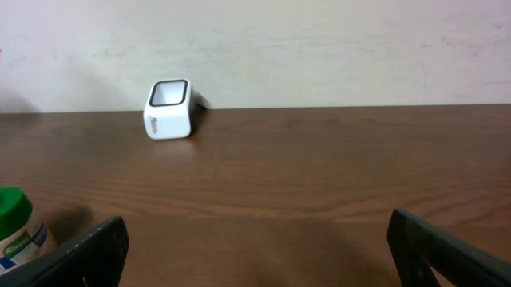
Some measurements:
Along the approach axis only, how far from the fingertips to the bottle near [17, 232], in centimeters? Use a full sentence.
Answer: The along-axis distance from the fingertips to the bottle near [17, 232] works out to 11.8cm.
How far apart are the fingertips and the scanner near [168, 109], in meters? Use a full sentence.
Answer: From the fingertips, the distance to the scanner near [168, 109] comes to 0.423m.
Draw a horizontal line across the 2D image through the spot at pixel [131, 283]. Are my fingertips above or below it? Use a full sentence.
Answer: In the 2D image, the fingertips are above the spot at pixel [131, 283].
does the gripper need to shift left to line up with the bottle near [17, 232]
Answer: yes
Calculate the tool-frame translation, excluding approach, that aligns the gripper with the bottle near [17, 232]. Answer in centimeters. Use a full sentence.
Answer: In gripper coordinates, pointing the fingers straight at the bottle near [17, 232] calls for a shift of 23.0cm to the left and 11.3cm down.
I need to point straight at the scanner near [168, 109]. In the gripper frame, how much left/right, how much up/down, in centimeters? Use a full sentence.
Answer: The sideways and vertical offset from the gripper's axis to the scanner near [168, 109] is 15.8cm to the left and 7.1cm down.
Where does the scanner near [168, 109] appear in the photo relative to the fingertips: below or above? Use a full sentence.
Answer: The scanner near [168, 109] appears above the fingertips in the photo.
